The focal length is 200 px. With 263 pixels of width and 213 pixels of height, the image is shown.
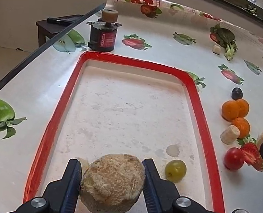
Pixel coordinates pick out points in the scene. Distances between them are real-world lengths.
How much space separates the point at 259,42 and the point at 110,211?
83.6 cm

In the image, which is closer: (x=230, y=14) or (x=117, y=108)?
(x=117, y=108)

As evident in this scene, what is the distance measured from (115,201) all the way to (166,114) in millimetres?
233

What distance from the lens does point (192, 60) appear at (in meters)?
0.487

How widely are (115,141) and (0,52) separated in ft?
6.467

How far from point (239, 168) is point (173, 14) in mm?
566

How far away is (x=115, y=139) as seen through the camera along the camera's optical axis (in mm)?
255

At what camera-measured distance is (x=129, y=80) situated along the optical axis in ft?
1.163

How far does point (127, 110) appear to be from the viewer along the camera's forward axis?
0.977 feet

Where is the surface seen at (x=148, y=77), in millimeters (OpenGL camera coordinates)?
(32, 54, -375)

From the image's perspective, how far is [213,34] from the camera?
2.173 feet

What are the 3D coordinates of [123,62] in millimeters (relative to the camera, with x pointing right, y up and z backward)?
(-14, 82, -362)

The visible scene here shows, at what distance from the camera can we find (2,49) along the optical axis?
1674mm

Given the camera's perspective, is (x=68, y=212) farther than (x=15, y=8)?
No

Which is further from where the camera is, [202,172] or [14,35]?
[14,35]

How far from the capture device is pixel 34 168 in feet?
0.557

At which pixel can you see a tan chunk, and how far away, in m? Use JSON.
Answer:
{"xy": [111, 184], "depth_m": 0.094}

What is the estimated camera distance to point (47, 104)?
27.1cm
